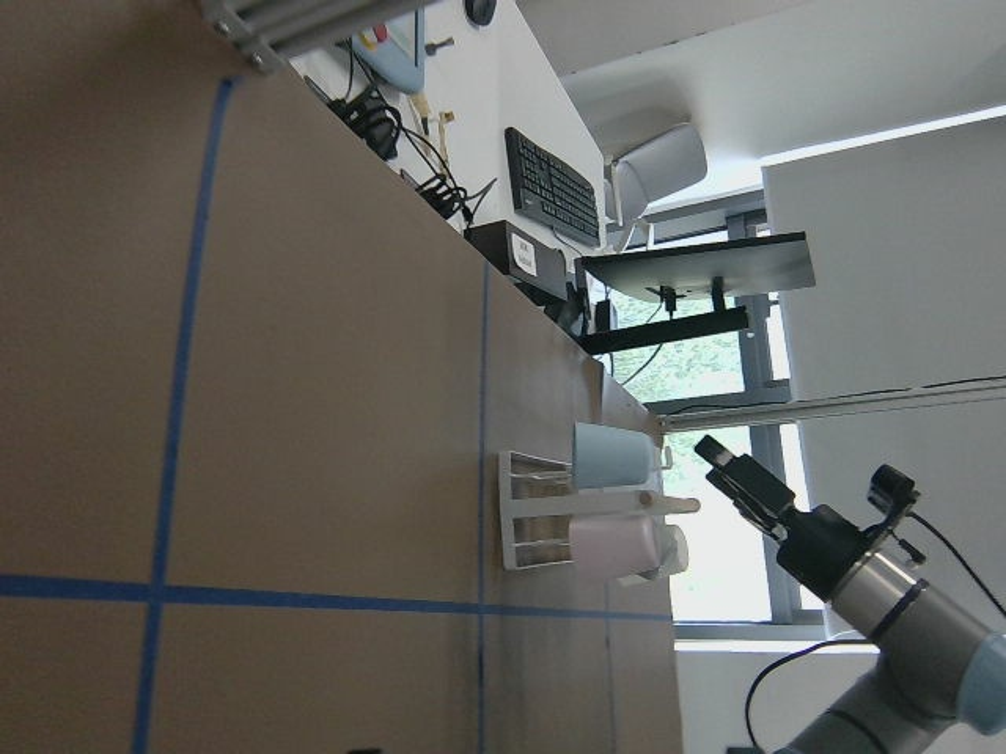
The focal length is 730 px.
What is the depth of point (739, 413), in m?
1.462
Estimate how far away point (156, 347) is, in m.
0.438
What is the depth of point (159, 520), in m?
0.424
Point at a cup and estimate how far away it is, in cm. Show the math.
Position in the image: (613, 456)
Edge pixels: (572, 455), (654, 455)
Span in pixels = 654 − 572 = 82 px
True span ≈ 8.9 cm
Depth = focal length × true span / span in pixels = 730 × 8.9 / 82 = 79.2 cm
